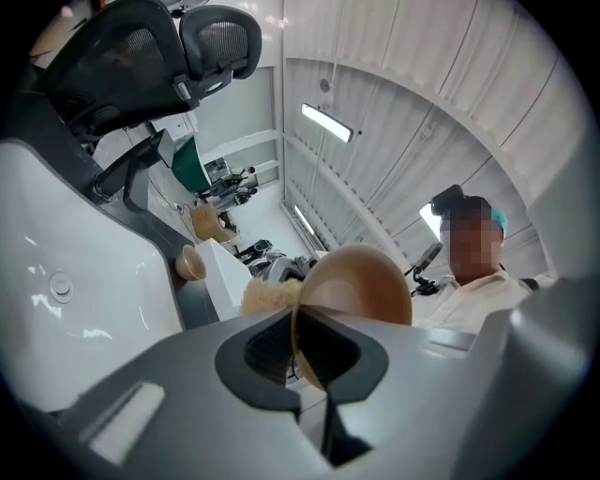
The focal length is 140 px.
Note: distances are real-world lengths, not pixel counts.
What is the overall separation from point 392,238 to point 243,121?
393.9 centimetres

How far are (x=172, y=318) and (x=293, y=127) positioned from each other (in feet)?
13.089

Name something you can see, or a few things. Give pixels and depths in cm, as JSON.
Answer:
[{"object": "bowl", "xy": [362, 287], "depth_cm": 14.0}]

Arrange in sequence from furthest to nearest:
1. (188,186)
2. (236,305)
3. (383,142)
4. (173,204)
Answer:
(188,186), (173,204), (383,142), (236,305)

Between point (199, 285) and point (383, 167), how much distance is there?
7.415 feet

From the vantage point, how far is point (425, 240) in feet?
5.027

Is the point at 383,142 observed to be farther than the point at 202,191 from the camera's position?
No

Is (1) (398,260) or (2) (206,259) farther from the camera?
(1) (398,260)

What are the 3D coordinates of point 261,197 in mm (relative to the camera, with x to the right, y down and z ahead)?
(-1116, -1311, 4482)

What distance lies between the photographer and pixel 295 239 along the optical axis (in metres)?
4.601

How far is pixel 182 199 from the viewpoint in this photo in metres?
2.281

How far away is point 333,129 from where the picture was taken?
66.56 inches

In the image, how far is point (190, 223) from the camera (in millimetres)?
2295

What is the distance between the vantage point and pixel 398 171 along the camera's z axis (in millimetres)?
1471

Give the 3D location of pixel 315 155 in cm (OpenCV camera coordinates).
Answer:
(44.2, -180.2, 283.9)

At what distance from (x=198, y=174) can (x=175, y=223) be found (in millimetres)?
1351

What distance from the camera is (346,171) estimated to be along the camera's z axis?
7.696 feet

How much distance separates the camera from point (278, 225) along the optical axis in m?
4.632
